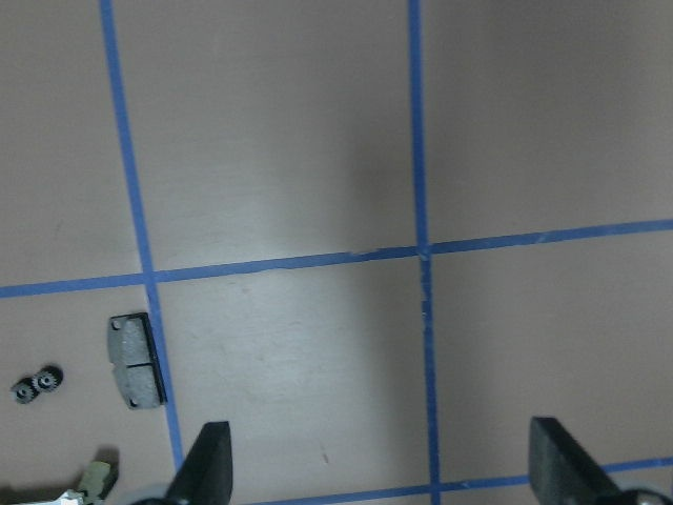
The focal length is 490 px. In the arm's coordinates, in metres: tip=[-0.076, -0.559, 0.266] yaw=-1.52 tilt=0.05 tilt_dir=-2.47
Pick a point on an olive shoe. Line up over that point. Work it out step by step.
Olive shoe: at (100, 477)
Going straight down, the gripper lands at: (346, 272)
Error right in the image: about -0.226 m
Error up in the image: about -0.181 m
Image right, in the arm's axes = (cos(yaw), sin(yaw)) = (cos(-1.52), sin(-1.52)) = (0.051, -0.999)
Image up, in the arm's axes = (-sin(yaw), cos(yaw)) = (0.999, 0.051)
Move = error right * image right + error up * image up = -0.226 * (0.051, -0.999) + (-0.181) * (0.999, 0.051) = (-0.192, 0.217) m
Goal = tip + move = (-0.076, -0.559) + (-0.192, 0.217) = (-0.268, -0.342) m
Length of the move = sqrt((-0.192)^2 + 0.217^2) = 0.290 m
Lined up already (within 0.02 m)? 0.290 >= 0.02, so no
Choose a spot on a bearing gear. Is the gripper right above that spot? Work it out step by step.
Bearing gear: at (37, 383)
Going straight down, the gripper lands at: (346, 272)
Error right in the image: about -0.277 m
Error up in the image: about -0.093 m
Image right, in the arm's axes = (cos(yaw), sin(yaw)) = (cos(-1.52), sin(-1.52)) = (0.051, -0.999)
Image up, in the arm's axes = (-sin(yaw), cos(yaw)) = (0.999, 0.051)
Move = error right * image right + error up * image up = -0.277 * (0.051, -0.999) + (-0.093) * (0.999, 0.051) = (-0.107, 0.272) m
Goal = tip + move = (-0.076, -0.559) + (-0.107, 0.272) = (-0.183, -0.287) m
Length of the move = sqrt((-0.107)^2 + 0.272^2) = 0.292 m
Lined up (within 0.02 m)? 0.292 >= 0.02, so no
